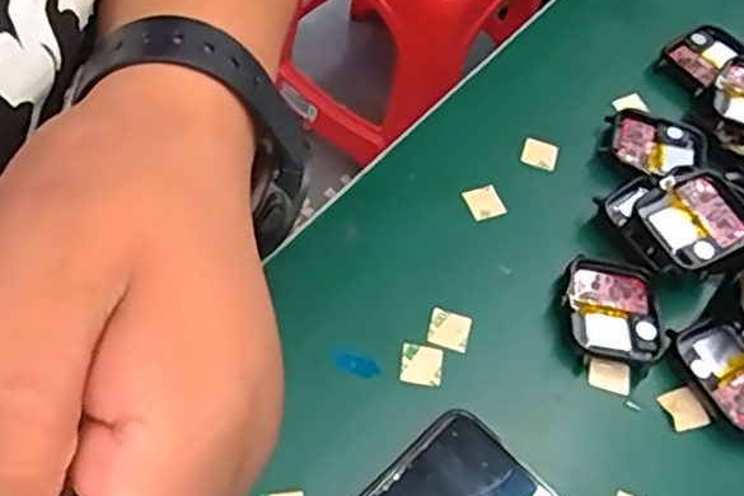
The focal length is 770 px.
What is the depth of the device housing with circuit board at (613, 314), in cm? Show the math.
Opposite edges: (635, 268), (636, 373)
True size ~ 4.2 cm
Apparent size = sqrt((636 - 635)**2 + (373 - 268)**2) = 105 px
Depth = focal length * true size / apparent size = 770 * 4.2 / 105 = 30.8 cm
